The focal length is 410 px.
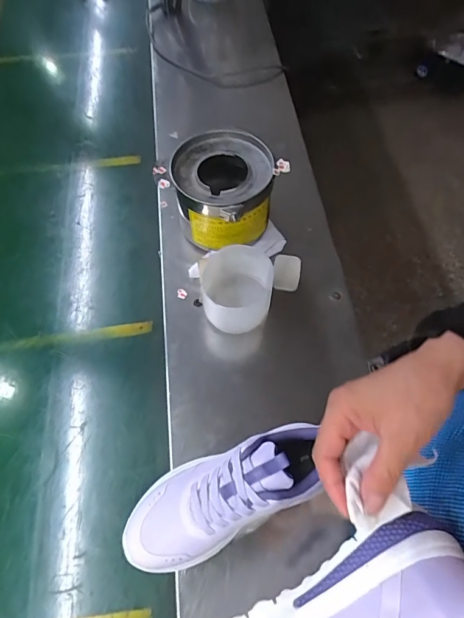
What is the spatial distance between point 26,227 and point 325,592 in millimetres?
652

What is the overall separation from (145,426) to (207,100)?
0.718 metres

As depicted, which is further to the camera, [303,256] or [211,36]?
[211,36]

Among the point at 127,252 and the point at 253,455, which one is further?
the point at 127,252

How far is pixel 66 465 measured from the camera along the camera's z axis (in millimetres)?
506

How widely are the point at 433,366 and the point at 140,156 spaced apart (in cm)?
65.0

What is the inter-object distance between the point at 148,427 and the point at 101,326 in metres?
0.171

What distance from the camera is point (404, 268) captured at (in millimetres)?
1648

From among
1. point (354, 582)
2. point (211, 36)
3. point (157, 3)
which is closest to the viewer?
point (354, 582)

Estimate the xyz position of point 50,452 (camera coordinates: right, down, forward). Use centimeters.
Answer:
(-22.8, 18.1, 51.2)

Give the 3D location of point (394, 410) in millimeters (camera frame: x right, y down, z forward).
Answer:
(104, 65, 262)

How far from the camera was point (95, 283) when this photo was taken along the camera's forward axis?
0.633m

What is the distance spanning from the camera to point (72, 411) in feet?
1.752

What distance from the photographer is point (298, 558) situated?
0.538 metres

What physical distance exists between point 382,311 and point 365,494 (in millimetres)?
1317

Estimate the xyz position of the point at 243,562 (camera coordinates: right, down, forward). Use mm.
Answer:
(14, 324, 519)

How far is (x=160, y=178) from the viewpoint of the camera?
0.541m

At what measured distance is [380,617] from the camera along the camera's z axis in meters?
0.268

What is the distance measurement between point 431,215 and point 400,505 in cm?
154.9

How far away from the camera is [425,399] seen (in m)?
0.258

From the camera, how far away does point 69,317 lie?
61.2 cm

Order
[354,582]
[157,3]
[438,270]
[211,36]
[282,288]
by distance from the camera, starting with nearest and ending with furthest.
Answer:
[354,582] < [282,288] < [157,3] < [211,36] < [438,270]
